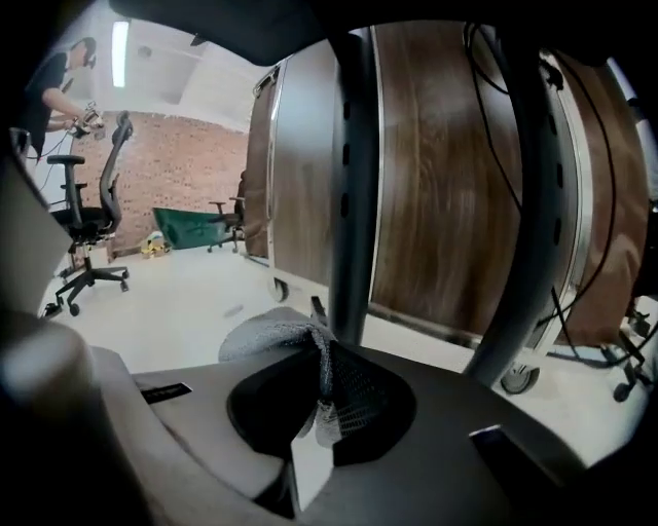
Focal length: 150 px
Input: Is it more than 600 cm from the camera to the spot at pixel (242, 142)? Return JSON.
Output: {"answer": false}
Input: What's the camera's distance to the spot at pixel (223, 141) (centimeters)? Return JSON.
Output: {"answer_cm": 257.0}
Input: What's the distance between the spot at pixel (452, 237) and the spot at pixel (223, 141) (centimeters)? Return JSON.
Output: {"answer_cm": 437.6}
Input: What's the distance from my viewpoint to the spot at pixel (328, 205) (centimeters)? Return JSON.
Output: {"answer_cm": 34.3}
